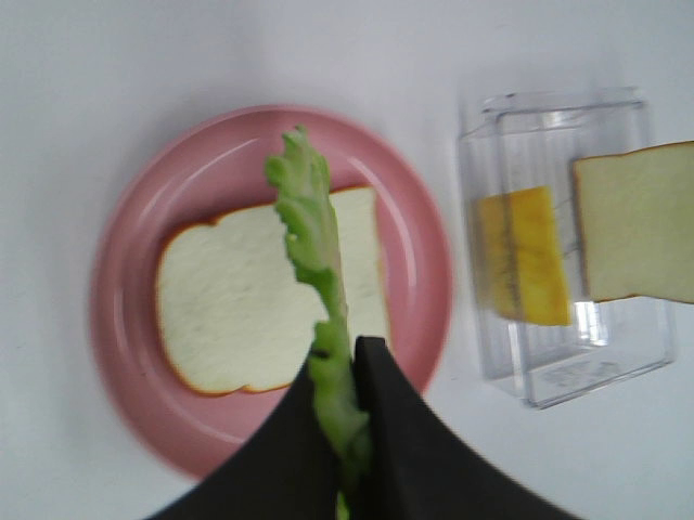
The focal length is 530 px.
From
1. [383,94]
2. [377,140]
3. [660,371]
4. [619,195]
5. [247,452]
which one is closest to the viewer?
[247,452]

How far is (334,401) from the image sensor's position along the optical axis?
0.090 meters

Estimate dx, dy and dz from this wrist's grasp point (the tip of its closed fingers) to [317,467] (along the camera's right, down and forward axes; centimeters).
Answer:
(-0.4, -0.1, -5.0)

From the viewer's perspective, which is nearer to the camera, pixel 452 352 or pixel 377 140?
pixel 377 140

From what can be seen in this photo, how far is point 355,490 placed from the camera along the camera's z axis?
0.089 m

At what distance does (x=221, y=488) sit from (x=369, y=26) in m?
0.333

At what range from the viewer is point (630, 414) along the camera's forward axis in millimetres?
433

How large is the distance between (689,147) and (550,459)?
0.781 feet

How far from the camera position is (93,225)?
0.286m

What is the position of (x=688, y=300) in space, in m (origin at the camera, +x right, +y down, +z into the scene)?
(0.219, 0.041, 0.345)

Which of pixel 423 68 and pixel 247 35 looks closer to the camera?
pixel 247 35

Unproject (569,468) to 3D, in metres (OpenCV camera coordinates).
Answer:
(0.169, 0.175, 0.407)

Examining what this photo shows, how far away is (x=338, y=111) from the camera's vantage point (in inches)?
13.50

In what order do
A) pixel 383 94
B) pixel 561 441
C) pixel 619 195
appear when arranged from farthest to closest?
pixel 561 441 → pixel 619 195 → pixel 383 94

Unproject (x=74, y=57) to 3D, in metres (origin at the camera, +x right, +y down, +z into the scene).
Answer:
(-0.143, -0.094, 0.285)

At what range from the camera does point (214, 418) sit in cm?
29.8

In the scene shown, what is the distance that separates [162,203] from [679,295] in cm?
32.5

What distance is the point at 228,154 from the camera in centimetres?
30.4

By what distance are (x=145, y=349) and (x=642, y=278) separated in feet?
1.058

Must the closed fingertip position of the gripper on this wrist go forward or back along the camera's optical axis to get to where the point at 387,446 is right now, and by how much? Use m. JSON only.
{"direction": "back", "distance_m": 0.045}

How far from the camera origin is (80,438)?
27.9 cm

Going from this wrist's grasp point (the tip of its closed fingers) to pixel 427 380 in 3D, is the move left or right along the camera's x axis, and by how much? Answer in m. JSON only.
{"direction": "right", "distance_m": 0.050}

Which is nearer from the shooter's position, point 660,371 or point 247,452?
point 247,452

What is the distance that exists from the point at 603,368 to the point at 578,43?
24.7cm

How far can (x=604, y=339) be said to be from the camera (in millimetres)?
423

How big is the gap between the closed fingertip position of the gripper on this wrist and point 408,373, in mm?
226

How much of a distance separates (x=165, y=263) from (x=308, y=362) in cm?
19.3
